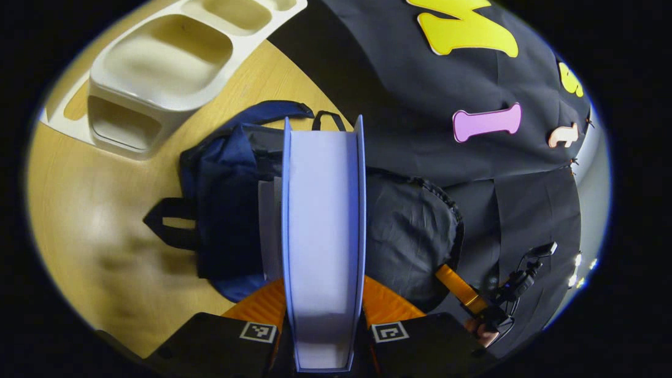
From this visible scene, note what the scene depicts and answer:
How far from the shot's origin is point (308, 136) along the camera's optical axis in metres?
0.10

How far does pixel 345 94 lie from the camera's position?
0.48 m

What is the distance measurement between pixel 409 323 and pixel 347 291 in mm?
39

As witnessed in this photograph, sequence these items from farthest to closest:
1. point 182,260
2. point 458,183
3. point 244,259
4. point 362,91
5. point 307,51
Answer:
point 458,183
point 362,91
point 307,51
point 244,259
point 182,260

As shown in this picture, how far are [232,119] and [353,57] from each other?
333mm

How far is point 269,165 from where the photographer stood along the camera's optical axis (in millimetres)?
241

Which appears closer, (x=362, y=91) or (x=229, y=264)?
(x=229, y=264)

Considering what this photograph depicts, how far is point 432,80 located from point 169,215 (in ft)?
1.98

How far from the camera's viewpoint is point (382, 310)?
3.21 inches

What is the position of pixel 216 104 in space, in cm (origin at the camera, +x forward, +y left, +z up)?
(21.0, 16.6, 13.7)

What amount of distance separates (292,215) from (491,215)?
3.197ft

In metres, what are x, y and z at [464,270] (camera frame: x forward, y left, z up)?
(0.707, -0.629, -0.437)

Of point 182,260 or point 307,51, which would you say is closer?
point 182,260

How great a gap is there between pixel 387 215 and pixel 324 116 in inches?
13.53

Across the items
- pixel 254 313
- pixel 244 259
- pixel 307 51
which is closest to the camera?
pixel 254 313

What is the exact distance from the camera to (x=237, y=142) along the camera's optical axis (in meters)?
0.20

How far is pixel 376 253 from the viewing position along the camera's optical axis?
257 mm

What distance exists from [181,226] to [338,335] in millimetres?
188

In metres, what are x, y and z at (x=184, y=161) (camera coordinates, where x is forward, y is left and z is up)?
(0.154, 0.156, 0.034)

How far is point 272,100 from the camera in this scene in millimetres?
303

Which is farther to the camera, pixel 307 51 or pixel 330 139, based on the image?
pixel 307 51

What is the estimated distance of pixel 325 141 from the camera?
0.10m

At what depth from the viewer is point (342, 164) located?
96 mm
